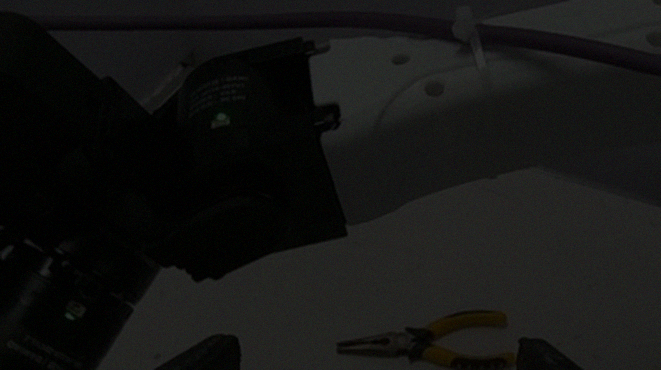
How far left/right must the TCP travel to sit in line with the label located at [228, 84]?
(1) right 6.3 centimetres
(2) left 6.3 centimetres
(2) left 6.3 centimetres
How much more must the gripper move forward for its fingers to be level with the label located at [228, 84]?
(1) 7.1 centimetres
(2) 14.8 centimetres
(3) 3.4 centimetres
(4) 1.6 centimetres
(2) 14.8 centimetres
